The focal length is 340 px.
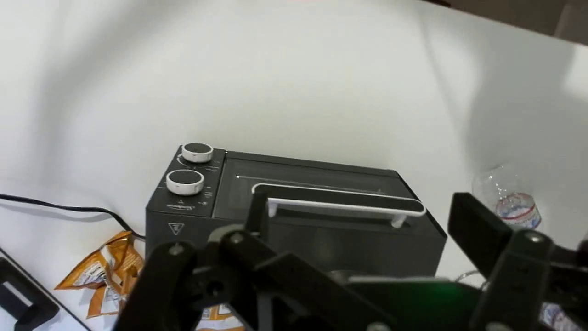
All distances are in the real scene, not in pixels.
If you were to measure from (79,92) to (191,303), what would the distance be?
50.7 cm

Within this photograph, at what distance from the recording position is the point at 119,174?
0.54m

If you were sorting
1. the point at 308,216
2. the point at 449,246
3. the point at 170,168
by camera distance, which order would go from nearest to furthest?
the point at 308,216 < the point at 170,168 < the point at 449,246

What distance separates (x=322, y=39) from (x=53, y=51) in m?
0.39

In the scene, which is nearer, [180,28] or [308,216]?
[308,216]

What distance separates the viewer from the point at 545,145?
23.50 inches

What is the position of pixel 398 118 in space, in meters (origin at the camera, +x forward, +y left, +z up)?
(0.556, -0.169, 0.081)

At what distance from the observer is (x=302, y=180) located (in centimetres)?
48.2

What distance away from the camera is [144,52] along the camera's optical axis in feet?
1.61

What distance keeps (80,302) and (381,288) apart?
688mm

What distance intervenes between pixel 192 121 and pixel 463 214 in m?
0.46

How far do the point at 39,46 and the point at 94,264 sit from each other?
336mm

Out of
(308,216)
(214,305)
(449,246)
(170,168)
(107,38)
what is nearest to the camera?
(214,305)

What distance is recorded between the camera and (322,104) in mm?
538

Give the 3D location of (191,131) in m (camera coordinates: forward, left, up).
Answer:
(0.532, 0.165, 0.056)

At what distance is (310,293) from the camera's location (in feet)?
0.27

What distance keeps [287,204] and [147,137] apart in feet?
0.95

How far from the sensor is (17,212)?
1.799 feet

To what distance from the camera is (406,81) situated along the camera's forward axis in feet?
1.77

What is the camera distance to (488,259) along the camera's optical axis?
5.10 inches

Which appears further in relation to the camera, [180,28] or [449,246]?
[449,246]

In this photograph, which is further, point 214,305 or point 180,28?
point 180,28

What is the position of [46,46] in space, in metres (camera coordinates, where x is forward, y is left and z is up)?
(0.478, 0.354, 0.171)
